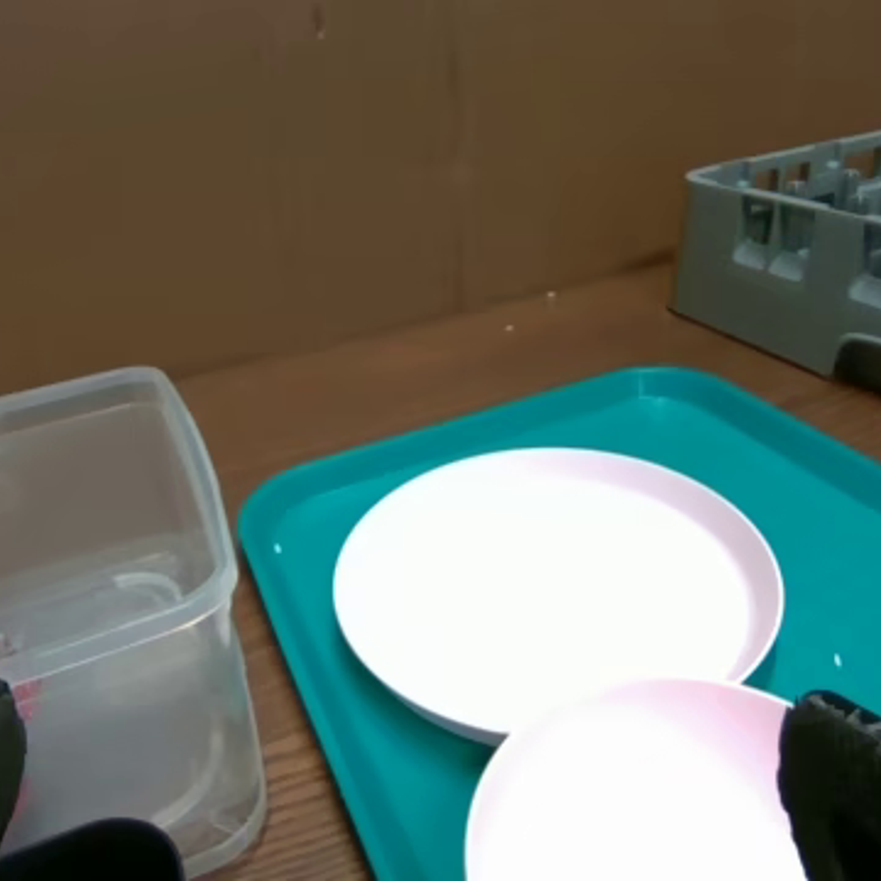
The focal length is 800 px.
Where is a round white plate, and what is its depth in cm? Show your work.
Pixel: (554, 573)
Edges: (347, 635), (754, 529)
Span in pixels = √((754 - 347)² + (635 - 529)²) = 421 px
Real span ≈ 18.3 cm
Depth = focal length · real span / span in pixels = 800 · 18.3 / 421 = 34.8 cm
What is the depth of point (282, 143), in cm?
55.8
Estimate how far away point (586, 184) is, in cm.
65.9
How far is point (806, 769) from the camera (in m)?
0.090
